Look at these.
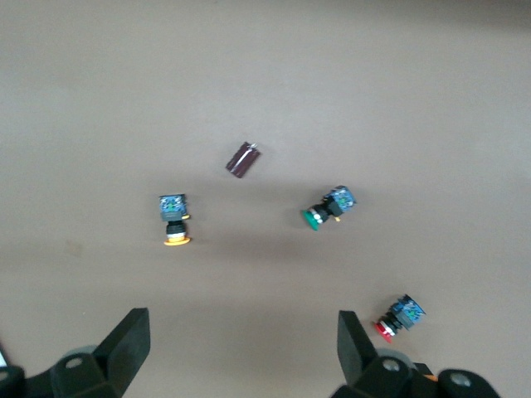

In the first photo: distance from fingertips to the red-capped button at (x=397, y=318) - 439mm
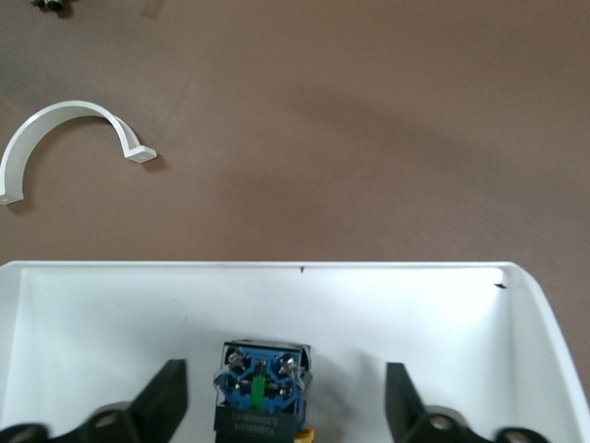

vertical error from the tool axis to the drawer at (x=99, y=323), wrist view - 8mm up
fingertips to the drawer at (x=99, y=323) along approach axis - 40mm
